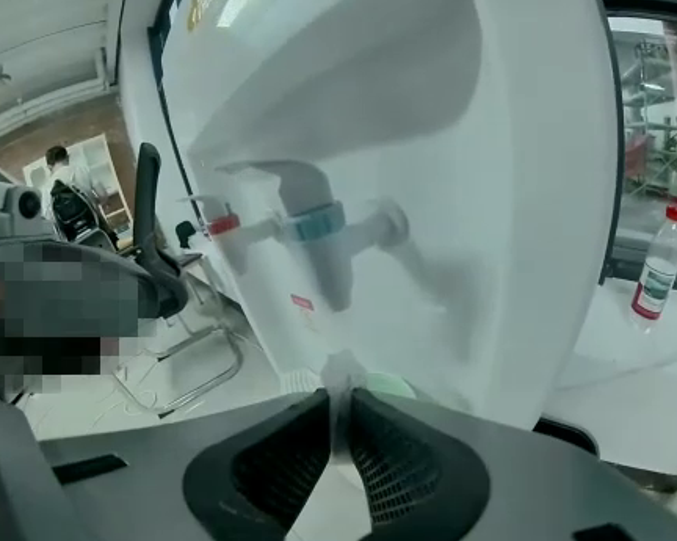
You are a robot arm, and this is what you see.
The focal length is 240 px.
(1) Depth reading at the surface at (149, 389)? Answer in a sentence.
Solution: The z-distance from the camera to the surface at (149, 389) is 0.93 m.
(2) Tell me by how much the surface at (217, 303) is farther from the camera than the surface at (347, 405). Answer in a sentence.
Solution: The depth of the surface at (217, 303) exceeds that of the surface at (347, 405) by 1.45 m.
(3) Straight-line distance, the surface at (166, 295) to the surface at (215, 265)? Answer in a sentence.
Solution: From the surface at (166, 295) to the surface at (215, 265) it is 0.72 m.
